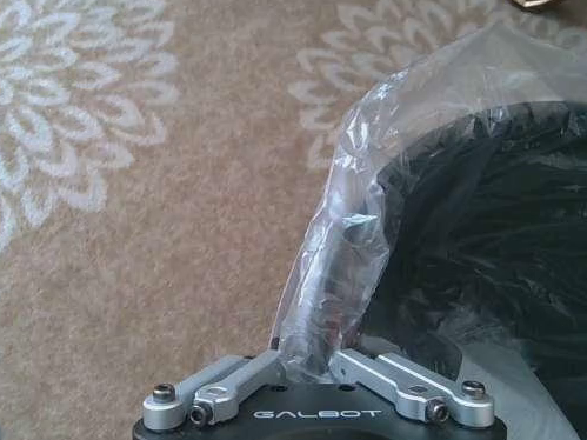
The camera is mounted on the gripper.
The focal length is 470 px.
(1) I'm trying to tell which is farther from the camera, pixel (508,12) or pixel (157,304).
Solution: pixel (508,12)
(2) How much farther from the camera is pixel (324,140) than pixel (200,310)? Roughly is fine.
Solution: 9 cm
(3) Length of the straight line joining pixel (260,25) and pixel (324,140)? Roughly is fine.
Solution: 18 cm
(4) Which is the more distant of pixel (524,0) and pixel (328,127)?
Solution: pixel (524,0)
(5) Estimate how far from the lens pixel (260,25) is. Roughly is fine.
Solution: 57 cm
